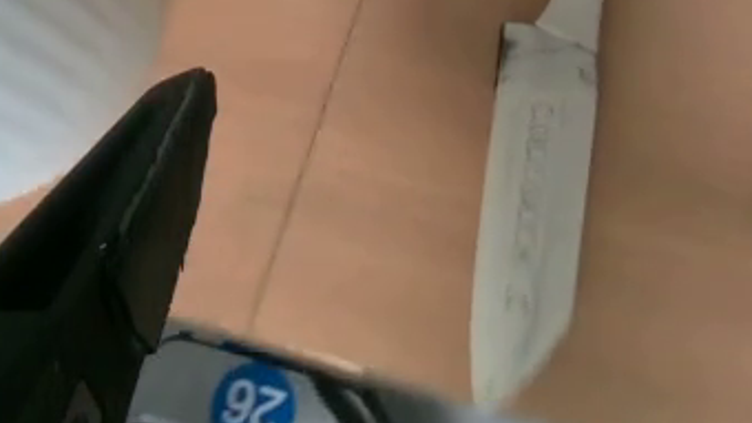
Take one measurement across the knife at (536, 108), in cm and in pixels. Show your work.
True size ~ 4.2 cm
Endpoints: (494, 104), (595, 115)
Size in pixels = sqrt((595 - 494)**2 + (115 - 104)**2) = 102 px
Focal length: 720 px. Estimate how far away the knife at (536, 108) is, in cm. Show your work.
Depth = focal length * true size / size in pixels = 720 * 4.2 / 102 = 29.6 cm
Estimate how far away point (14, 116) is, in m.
0.277
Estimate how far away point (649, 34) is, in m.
0.309
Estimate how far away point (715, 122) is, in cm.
29.3
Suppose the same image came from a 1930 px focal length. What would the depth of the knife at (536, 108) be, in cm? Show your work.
Depth = focal length * true size / size in pixels = 1930 * 4.2 / 102 = 79.5 cm
